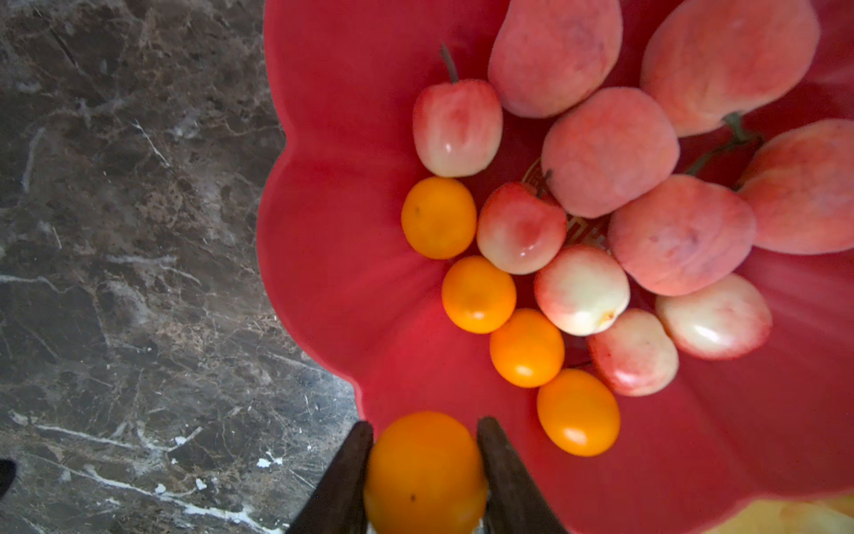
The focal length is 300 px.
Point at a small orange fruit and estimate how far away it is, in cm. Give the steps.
Pixel: (478, 290)
Opposite edges: (445, 275), (509, 317)
Span in pixels = sqrt((509 - 445)**2 + (317 - 275)**2) = 77 px
Physical span ~ 3.3 cm
Depth = focal length * physical span / span in pixels = 300 * 3.3 / 77 = 12.9 cm
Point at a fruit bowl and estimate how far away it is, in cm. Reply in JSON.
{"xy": [745, 430], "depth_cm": 12.4}
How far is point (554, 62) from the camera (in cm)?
9.3
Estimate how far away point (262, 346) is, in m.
0.19
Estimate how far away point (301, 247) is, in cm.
11.5
